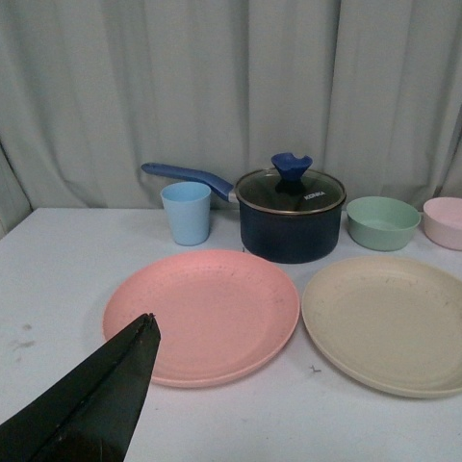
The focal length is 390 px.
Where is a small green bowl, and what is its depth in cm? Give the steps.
Position in the image: (392, 233)
Edge pixels: (348, 223), (418, 223)
Apparent size = 418 - 348 = 70 px
True size ≈ 10.8 cm
Distance = focal length · true size / apparent size = 390 · 10.8 / 70 = 60.2 cm
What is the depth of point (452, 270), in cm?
56.7
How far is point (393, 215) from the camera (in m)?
0.661
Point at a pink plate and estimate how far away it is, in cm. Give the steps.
Position in the image: (225, 305)
Edge pixels: (103, 319), (297, 319)
Apparent size = 297 - 103 = 194 px
True size ≈ 22.0 cm
Distance = focal length · true size / apparent size = 390 · 22.0 / 194 = 44.2 cm
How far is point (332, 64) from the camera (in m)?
0.562
